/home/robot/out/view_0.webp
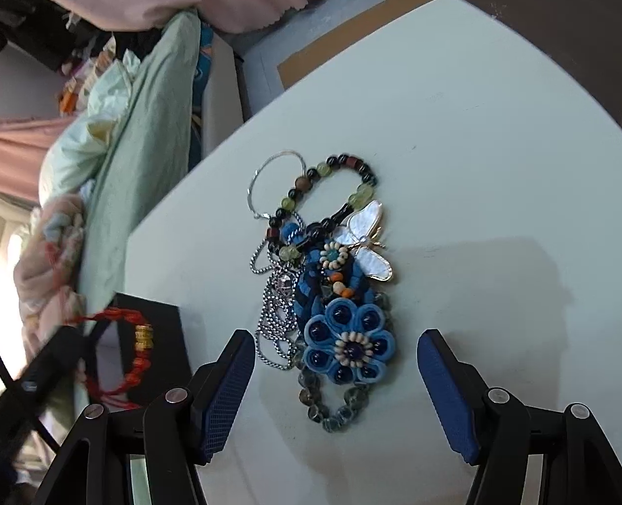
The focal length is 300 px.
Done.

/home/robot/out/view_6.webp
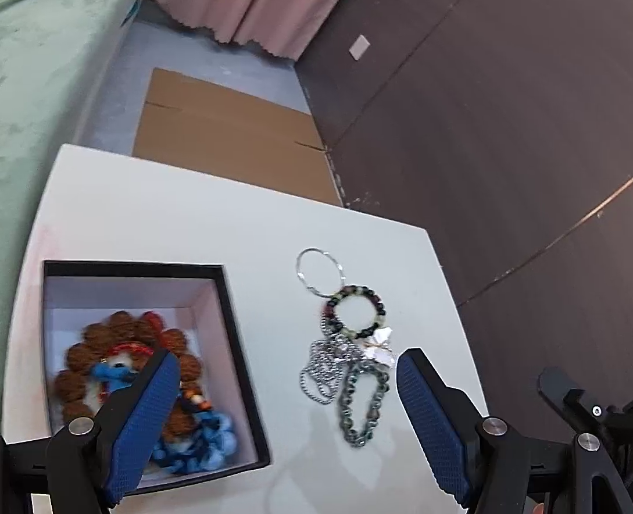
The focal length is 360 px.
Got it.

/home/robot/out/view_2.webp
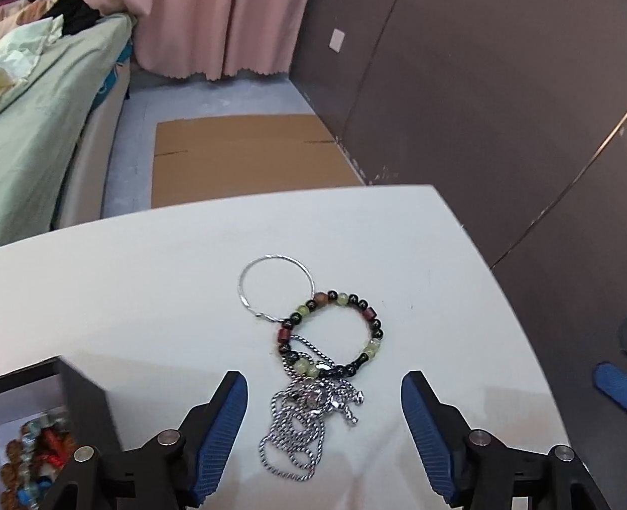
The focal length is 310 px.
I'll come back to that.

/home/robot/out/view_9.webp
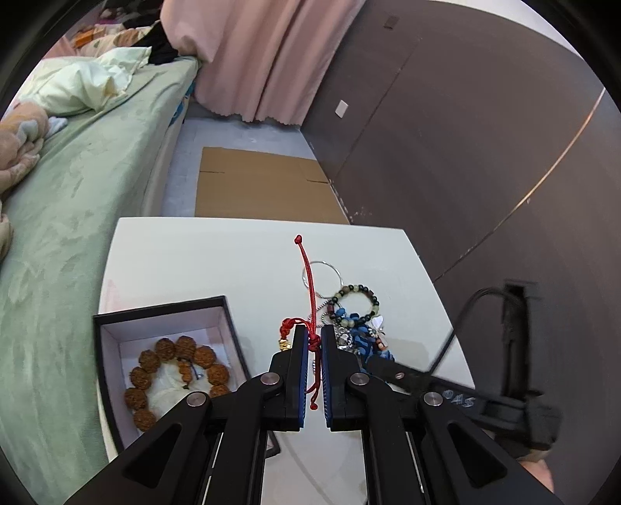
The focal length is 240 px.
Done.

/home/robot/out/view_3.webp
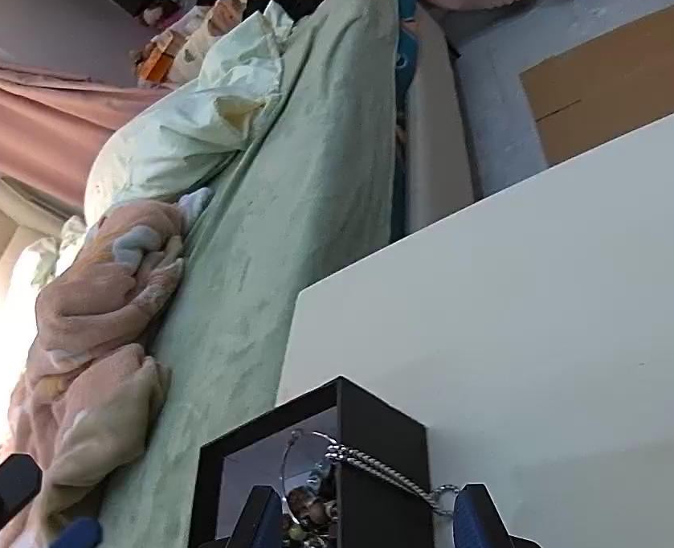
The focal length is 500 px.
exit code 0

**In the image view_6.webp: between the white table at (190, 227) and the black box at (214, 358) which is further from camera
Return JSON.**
{"result": "white table"}

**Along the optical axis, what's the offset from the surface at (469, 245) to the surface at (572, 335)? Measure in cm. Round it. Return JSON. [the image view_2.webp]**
{"result_cm": 15}

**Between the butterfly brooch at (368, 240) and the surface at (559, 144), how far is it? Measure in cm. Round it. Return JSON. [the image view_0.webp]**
{"result_cm": 11}

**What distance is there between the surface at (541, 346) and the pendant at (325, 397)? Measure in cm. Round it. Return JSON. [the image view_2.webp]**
{"result_cm": 57}

